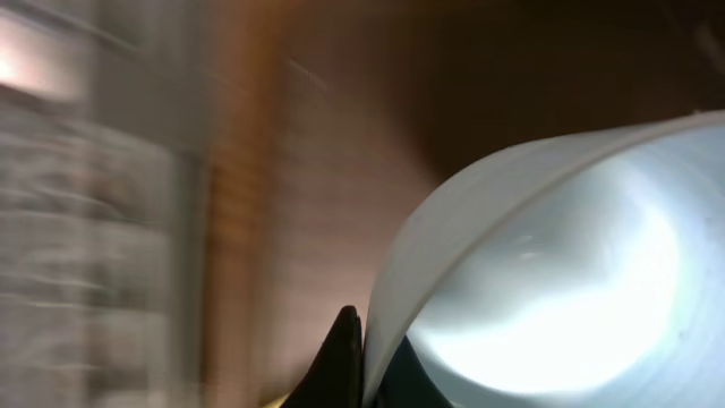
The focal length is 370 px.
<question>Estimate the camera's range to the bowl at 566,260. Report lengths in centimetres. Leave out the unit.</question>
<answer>11.9</answer>
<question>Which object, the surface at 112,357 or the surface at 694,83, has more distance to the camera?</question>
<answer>surface at 112,357</answer>
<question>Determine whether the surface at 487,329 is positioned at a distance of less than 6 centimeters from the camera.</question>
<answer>No</answer>
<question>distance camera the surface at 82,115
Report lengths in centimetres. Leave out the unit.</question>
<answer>23.4</answer>
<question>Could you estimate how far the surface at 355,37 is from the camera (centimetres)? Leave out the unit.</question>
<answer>21.4</answer>
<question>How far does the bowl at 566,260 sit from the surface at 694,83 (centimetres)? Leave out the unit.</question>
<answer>14.2</answer>
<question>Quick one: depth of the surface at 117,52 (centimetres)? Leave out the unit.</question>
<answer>22.8</answer>
